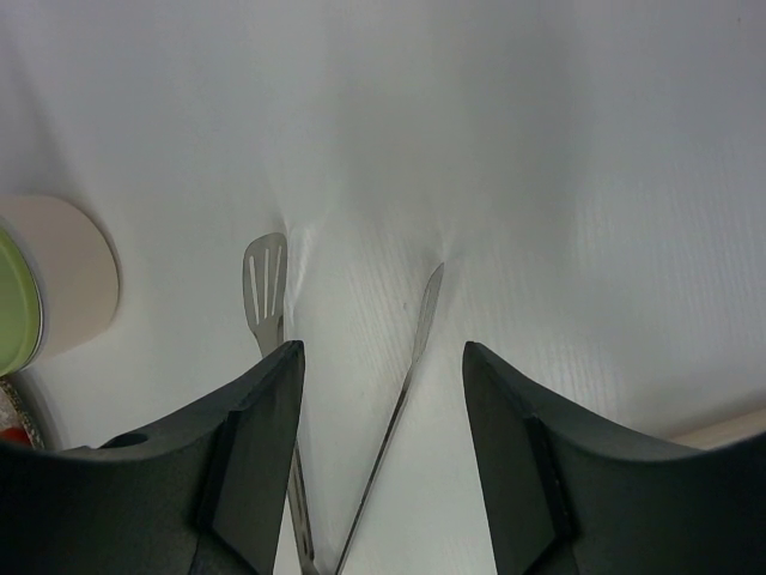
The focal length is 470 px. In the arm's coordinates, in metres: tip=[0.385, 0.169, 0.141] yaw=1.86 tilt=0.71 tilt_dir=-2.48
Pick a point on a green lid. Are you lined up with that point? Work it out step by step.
Green lid: pixel (19, 306)
Going straight down, the gripper lands at: (453, 278)
Offset right in the picture ≈ -0.239 m
Offset up in the picture ≈ -0.012 m
Picture right, in the arm's axes = (cos(yaw), sin(yaw)) = (cos(1.86), sin(1.86)) = (-0.285, 0.958)
Picture up, in the arm's axes = (-sin(yaw), cos(yaw)) = (-0.958, -0.285)
Move = offset right × picture right + offset up × picture up = -0.239 × (-0.285, 0.958) + (-0.012) × (-0.958, -0.285) = (0.080, -0.226) m
Target = tip + move = (0.385, 0.169) + (0.080, -0.226) = (0.465, -0.057) m
Distance to move = √(0.080² + (-0.226)²) = 0.240 m
Lined up (within 0.02 m)? 0.240 ≥ 0.02, so no
